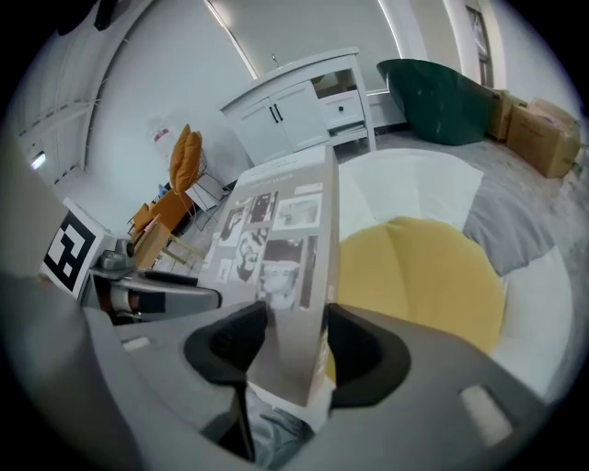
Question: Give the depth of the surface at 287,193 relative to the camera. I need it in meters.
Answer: 0.134 meters

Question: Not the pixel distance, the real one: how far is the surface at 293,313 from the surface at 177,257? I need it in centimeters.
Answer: 153.5 centimeters

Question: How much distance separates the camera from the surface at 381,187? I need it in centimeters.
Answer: 36.4 centimeters

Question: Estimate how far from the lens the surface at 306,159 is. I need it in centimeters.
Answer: 14.4 centimeters

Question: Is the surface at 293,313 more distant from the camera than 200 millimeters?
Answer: No

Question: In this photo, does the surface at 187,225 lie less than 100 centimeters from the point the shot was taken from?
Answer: No

